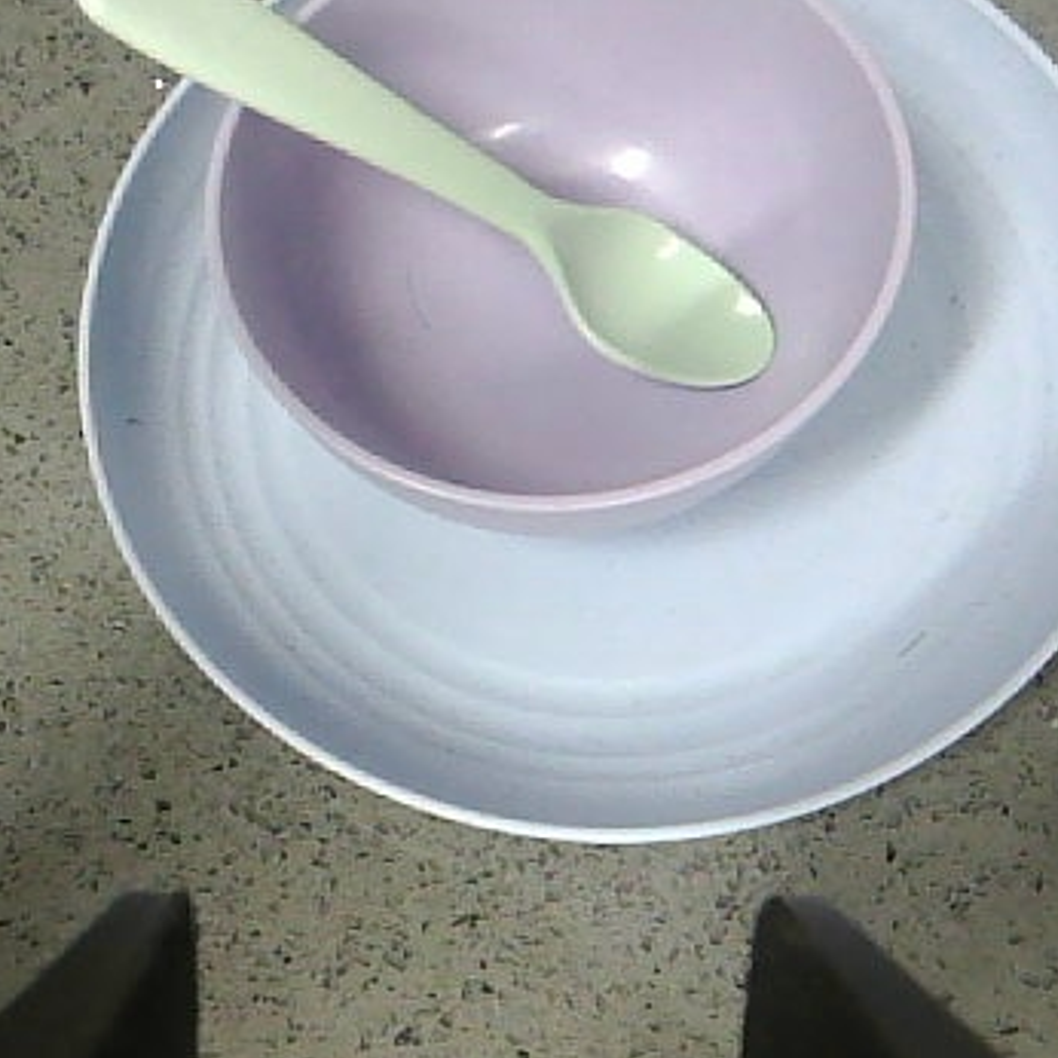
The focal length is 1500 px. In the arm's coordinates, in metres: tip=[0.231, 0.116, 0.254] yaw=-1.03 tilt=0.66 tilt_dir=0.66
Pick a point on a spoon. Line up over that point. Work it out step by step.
Spoon: at (652, 301)
Where the gripper would land: (539, 1036)
Gap right in the image ~ 0.024 m
Gap up in the image ~ 0.152 m
Image right, in the arm's axes = (cos(yaw), sin(yaw)) = (cos(-1.03), sin(-1.03)) = (0.515, -0.857)
Image up, in the arm's axes = (-sin(yaw), cos(yaw)) = (0.857, 0.515)
Move = gap right * image right + gap up * image up = 0.024 * (0.515, -0.857) + 0.152 * (0.857, 0.515) = (0.143, 0.058) m
Target = tip + move = (0.231, 0.116) + (0.143, 0.058) = (0.374, 0.174) m
Length of the move = sqrt(0.143**2 + 0.058**2) = 0.154 m
Lined up already (within 0.02 m)? 0.154 >= 0.02, so no
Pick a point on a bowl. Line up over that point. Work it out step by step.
Bowl: at (674, 81)
Where the gripper would land: (539, 1036)
Gap right in the image ~ 0.029 m
Gap up in the image ~ 0.201 m
Image right, in the arm's axes = (cos(yaw), sin(yaw)) = (cos(-1.03), sin(-1.03)) = (0.515, -0.857)
Image up, in the arm's axes = (-sin(yaw), cos(yaw)) = (0.857, 0.515)
Move = gap right * image right + gap up * image up = 0.029 * (0.515, -0.857) + 0.201 * (0.857, 0.515) = (0.187, 0.079) m
Target = tip + move = (0.231, 0.116) + (0.187, 0.079) = (0.418, 0.195) m
Length of the move = sqrt(0.187**2 + 0.079**2) = 0.203 m
Lined up already (within 0.02 m)? 0.203 >= 0.02, so no
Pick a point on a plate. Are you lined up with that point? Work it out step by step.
Plate: at (741, 662)
Where the gripper would land: (539, 1036)
Gap right in the image ~ 0.041 m
Gap up in the image ~ 0.076 m
Image right, in the arm's axes = (cos(yaw), sin(yaw)) = (cos(-1.03), sin(-1.03)) = (0.515, -0.857)
Image up, in the arm's axes = (-sin(yaw), cos(yaw)) = (0.857, 0.515)
Move = gap right * image right + gap up * image up = 0.041 * (0.515, -0.857) + 0.076 * (0.857, 0.515) = (0.086, 0.004) m
Target = tip + move = (0.231, 0.116) + (0.086, 0.004) = (0.317, 0.120) m
Length of the move = sqrt(0.086**2 + 0.004**2) = 0.086 m
Lined up (within 0.02 m)? 0.086 >= 0.02, so no
